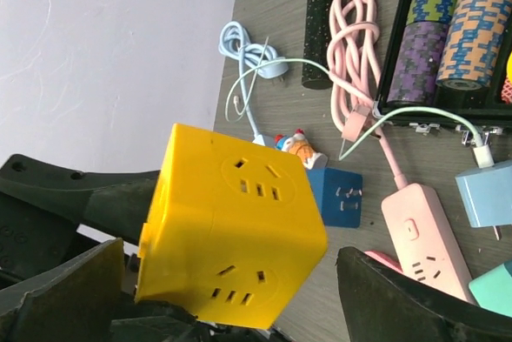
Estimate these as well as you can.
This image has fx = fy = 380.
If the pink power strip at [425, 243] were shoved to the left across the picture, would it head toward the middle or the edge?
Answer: The middle
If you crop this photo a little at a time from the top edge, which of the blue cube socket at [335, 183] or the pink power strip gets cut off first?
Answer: The blue cube socket
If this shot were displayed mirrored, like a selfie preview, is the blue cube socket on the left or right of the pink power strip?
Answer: Right
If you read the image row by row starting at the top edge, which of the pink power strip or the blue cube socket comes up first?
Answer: The blue cube socket
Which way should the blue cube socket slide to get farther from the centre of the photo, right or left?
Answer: Right
